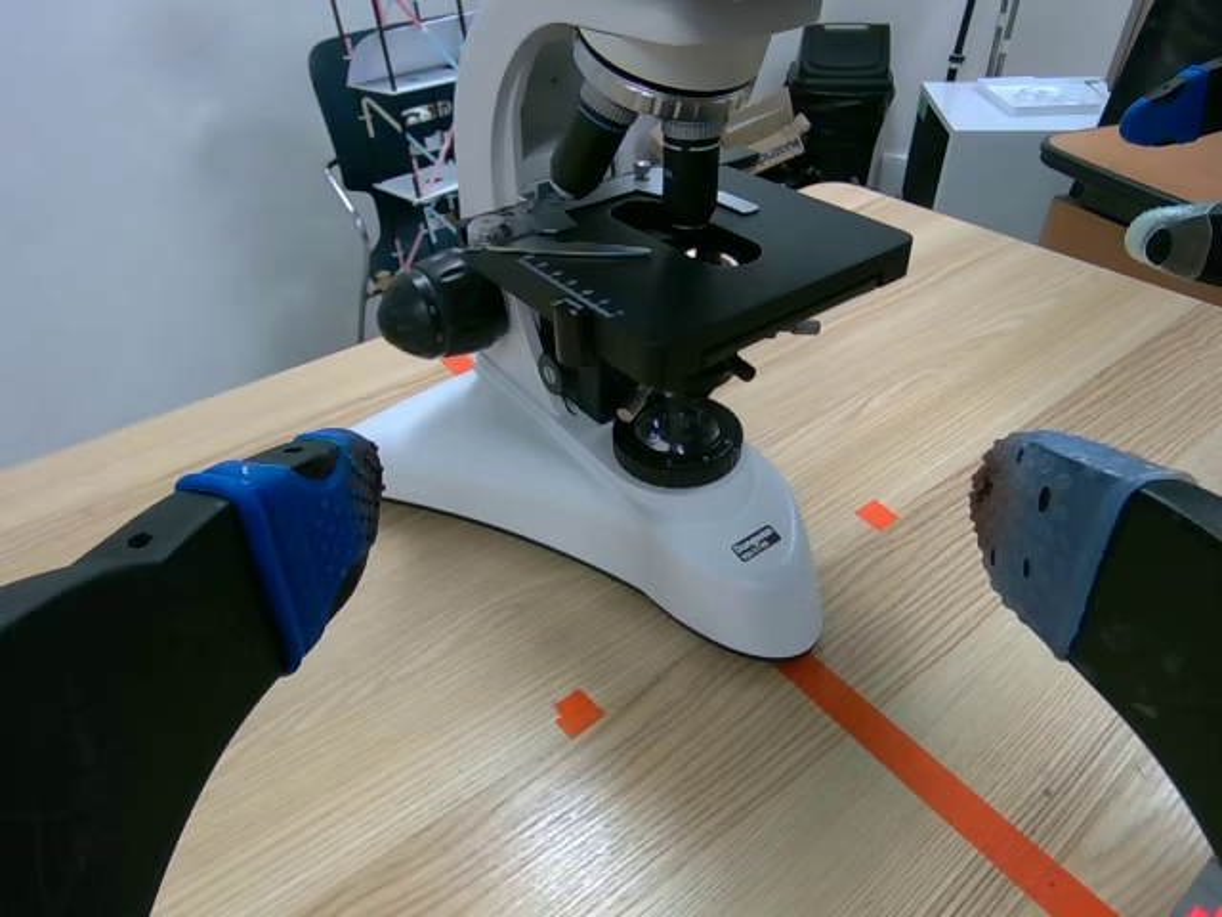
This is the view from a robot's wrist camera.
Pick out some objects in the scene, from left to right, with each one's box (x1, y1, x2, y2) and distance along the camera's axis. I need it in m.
1. black chair: [309, 31, 460, 340]; 1.225 m
2. white microscope: [357, 0, 911, 659]; 0.280 m
3. orange tape: [556, 690, 603, 737]; 0.350 m
4. black trash bin: [762, 23, 895, 187]; 2.194 m
5. orange tape: [779, 655, 1117, 917]; 0.286 m
6. orange tape: [857, 501, 899, 531]; 0.443 m

